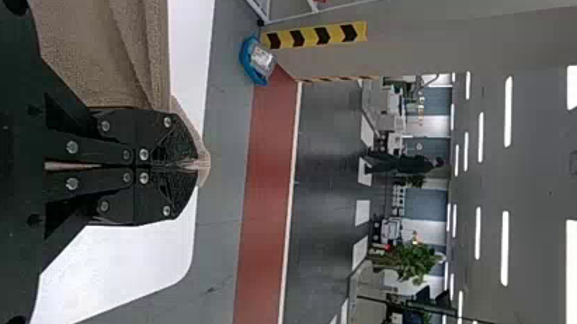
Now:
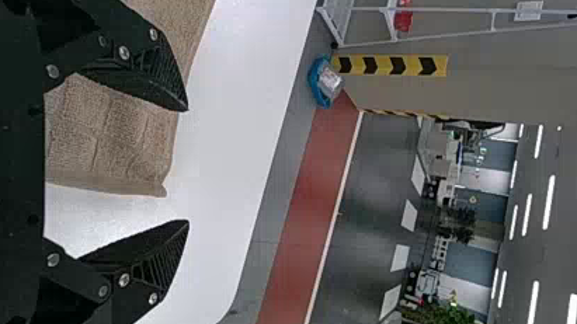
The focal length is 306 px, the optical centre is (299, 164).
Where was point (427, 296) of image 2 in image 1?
[392, 241]
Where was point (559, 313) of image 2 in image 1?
[496, 230]
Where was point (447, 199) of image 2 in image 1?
[397, 150]
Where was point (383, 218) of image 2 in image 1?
[340, 178]
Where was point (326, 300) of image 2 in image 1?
[298, 263]
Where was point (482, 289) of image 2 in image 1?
[439, 224]
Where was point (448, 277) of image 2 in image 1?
[408, 220]
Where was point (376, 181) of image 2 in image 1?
[327, 146]
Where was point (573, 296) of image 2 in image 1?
[504, 213]
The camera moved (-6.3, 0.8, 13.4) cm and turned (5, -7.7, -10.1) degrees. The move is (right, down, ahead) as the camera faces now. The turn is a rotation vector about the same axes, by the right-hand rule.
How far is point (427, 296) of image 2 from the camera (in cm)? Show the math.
Same point in image 1: (392, 241)
Lens distortion: small
Corrected for the turn = (392, 241) rotated by (-5, 7.7, 10.1) degrees = (423, 295)
Shift in x = 423 − 427 = -4 px, too small to triangulate
Depth by eye ≈ 815.0 cm
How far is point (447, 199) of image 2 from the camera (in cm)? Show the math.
Same point in image 1: (397, 150)
Lens distortion: small
Corrected for the turn = (397, 150) rotated by (-5, 7.7, 10.1) degrees = (443, 199)
Shift in x = 443 − 447 = -4 px, too small to triangulate
Depth by eye ≈ 913.1 cm
